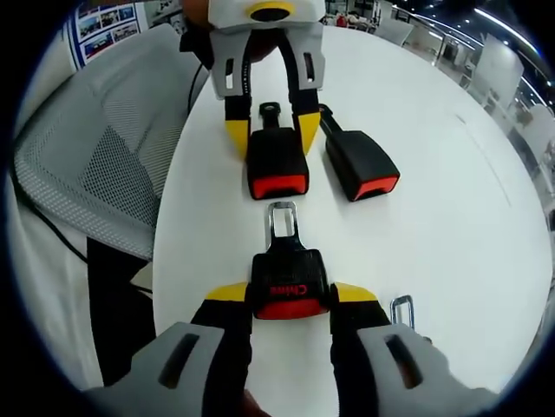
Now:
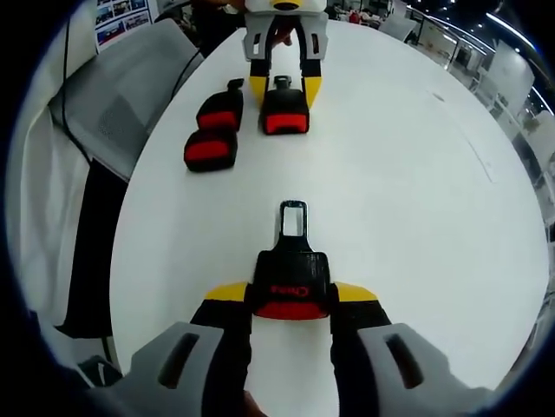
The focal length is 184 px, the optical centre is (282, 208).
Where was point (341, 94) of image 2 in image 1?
[389, 127]
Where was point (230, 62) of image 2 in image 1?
hidden
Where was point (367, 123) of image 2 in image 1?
[424, 169]
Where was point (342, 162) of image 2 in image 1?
[419, 228]
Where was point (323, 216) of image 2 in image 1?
[414, 294]
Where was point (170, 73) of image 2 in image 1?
[172, 90]
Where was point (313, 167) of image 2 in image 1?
[399, 239]
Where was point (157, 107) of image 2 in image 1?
[162, 138]
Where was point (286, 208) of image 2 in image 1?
moved
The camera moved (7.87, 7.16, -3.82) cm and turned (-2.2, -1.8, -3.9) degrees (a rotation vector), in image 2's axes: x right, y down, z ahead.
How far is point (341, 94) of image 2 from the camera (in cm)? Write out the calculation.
Same point in image 1: (389, 127)
Lens distortion: too large to triangulate
Depth by eye ≈ 25.2 cm
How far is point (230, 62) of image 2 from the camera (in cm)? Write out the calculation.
Same point in image 1: hidden, so can't triangulate
Depth by eye ≈ 32.5 cm
